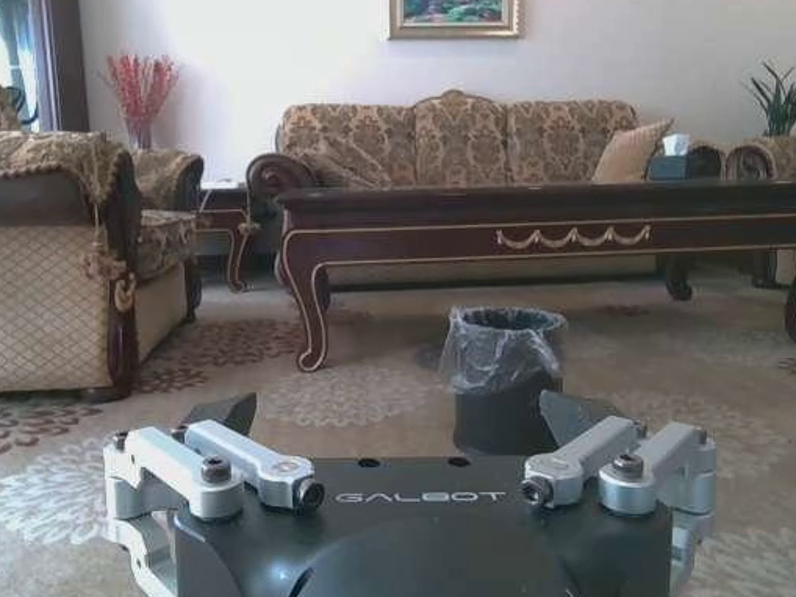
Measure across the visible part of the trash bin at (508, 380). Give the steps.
Physical size: about 23.2 cm
Edges: (442, 376), (562, 385)
Size in pixels = sqrt((562 - 442)^2 + (385 - 376)^2) = 120 px
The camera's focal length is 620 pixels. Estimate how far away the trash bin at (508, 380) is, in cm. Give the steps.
Depth = focal length * physical size / size in pixels = 620 * 23.2 / 120 = 119.9 cm
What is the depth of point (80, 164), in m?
1.32
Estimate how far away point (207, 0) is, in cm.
352.7
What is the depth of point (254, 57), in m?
3.59
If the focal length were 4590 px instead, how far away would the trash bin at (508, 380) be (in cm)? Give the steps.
Depth = focal length * physical size / size in pixels = 4590 * 23.2 / 120 = 887.4 cm
